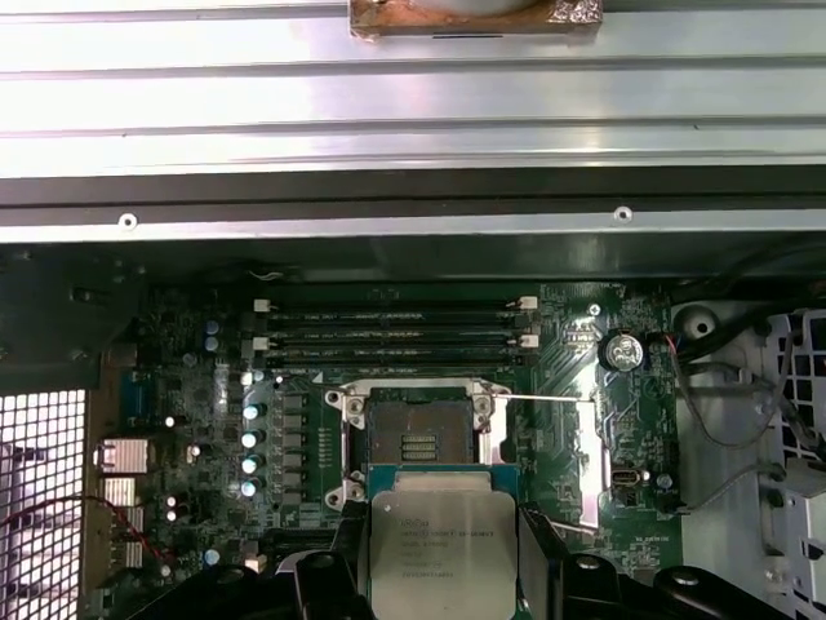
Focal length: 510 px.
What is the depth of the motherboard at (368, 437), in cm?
27.1
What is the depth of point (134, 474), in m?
0.258
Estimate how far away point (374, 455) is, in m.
0.279
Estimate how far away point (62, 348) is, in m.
0.209
